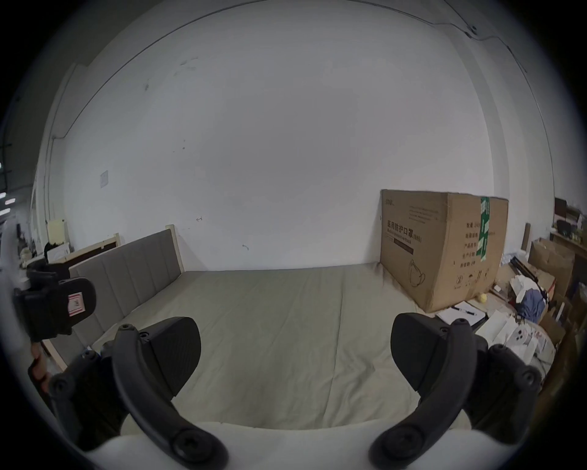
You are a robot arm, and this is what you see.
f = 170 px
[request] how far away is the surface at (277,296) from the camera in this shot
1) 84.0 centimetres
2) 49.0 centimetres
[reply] 1
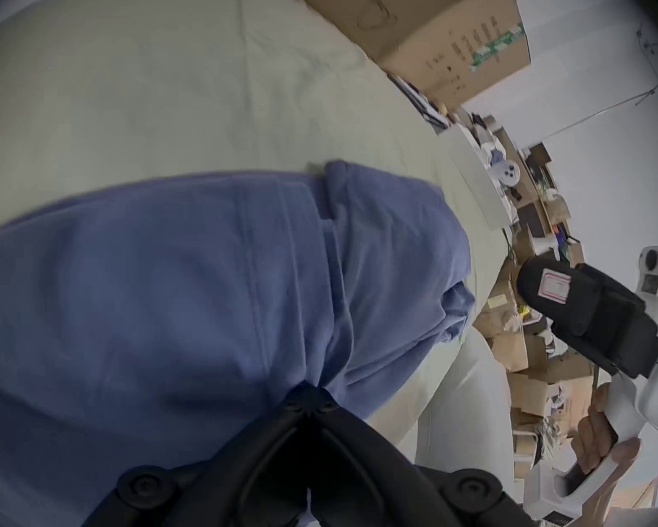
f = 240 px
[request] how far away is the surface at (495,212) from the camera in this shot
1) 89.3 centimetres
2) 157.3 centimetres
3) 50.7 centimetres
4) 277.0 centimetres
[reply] 3
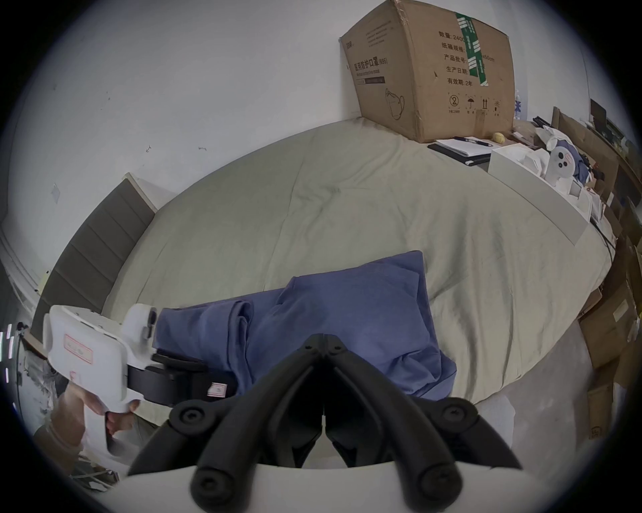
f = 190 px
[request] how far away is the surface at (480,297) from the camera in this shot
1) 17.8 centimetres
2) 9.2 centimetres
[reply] 1
